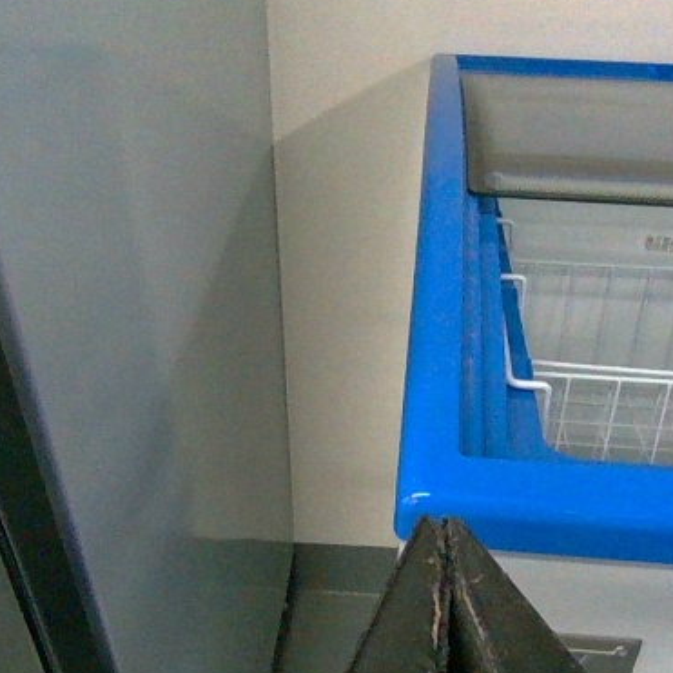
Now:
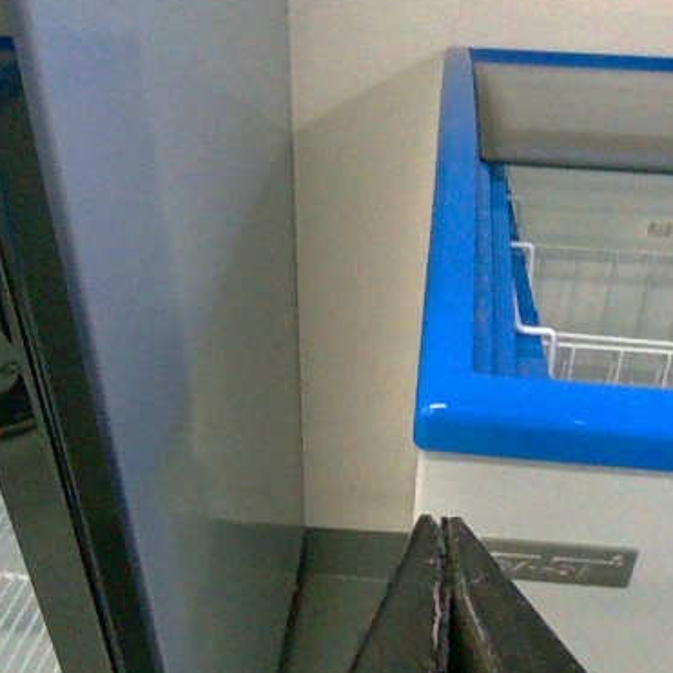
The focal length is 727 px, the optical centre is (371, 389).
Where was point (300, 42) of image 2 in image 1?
[279, 49]
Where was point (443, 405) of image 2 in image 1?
[426, 493]
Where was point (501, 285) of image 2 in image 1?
[491, 333]
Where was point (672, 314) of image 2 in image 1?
[670, 326]
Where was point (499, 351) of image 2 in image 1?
[489, 412]
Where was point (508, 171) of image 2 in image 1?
[498, 201]
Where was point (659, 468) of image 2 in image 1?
[666, 561]
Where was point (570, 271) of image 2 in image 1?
[564, 285]
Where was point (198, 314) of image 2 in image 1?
[167, 353]
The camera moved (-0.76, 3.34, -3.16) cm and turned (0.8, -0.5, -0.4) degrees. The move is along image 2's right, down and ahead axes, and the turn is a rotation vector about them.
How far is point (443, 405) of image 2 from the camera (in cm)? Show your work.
Match in image 1: (426, 493)
Lens distortion: small
With the camera's turn undone = (426, 493) rotated by (-0.8, 0.5, 0.4) degrees = (432, 504)
Parallax in y = 504 − 405 = 99 px
Pixels from centre = 504 − 389 = 115 px
Depth = (focal length × move down − pixels from centre × move ahead) / parallax = (727 × 3.34 − 115 × (-3.16)) / 99 = (2428.18 − (-363.4)) / 99 = 2791.58 / 99 = 28.2 cm
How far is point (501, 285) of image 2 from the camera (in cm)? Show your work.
Match in image 1: (491, 333)
Lens distortion: small
With the camera's turn undone = (491, 333) rotated by (-0.8, 0.5, 0.4) degrees = (498, 344)
Parallax in y = 344 − 285 = 59 px
Pixels from centre = 344 − 389 = -45 px
Depth = (focal length × move down − pixels from centre × move ahead) / parallax = (727 × 3.34 − (-45) × (-3.16)) / 59 = (2428.18 − 142.2) / 59 = 2285.98 / 59 = 38.7 cm
